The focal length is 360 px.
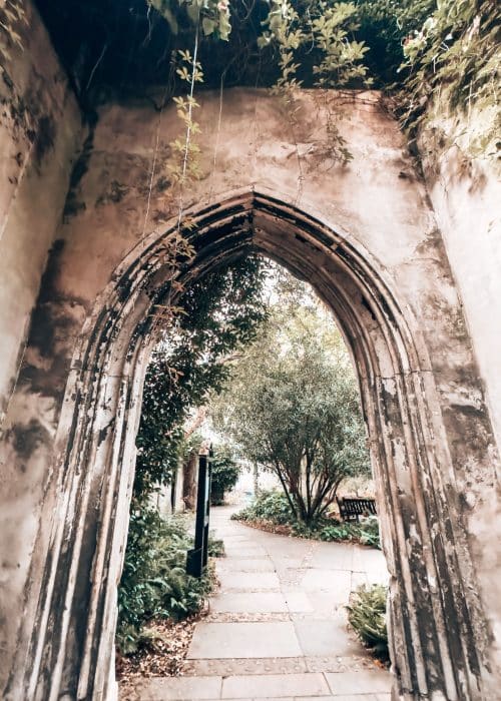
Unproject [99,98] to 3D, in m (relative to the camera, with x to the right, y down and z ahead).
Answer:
(-1.19, -1.98, 2.79)

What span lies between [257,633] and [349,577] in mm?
2298

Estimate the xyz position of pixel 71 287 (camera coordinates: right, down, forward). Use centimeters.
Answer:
(-114, -40, 226)

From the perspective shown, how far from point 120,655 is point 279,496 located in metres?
8.42

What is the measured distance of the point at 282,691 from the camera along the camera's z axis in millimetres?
2643

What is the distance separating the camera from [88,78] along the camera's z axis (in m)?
2.75

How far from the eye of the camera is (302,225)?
2.51 m

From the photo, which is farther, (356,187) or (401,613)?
(356,187)

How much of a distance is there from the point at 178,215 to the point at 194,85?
128 centimetres

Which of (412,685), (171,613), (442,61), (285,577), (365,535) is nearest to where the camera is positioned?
(412,685)

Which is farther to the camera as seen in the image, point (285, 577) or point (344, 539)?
point (344, 539)

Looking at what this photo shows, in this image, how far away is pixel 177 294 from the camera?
2949mm

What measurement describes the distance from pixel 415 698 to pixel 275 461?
7260 mm

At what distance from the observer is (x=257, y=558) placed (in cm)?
627

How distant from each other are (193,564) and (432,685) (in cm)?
352

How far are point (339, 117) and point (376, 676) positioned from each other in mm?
4458

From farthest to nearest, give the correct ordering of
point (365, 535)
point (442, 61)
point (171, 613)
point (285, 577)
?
point (365, 535) > point (285, 577) > point (171, 613) > point (442, 61)

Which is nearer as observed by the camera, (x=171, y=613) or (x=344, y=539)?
(x=171, y=613)

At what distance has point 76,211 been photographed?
8.11 ft

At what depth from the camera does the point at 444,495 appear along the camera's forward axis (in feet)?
6.18

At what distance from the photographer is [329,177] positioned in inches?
103

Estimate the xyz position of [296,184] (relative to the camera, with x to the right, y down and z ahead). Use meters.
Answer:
(0.33, -1.21, 2.59)

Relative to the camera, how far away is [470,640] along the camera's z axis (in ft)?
5.54
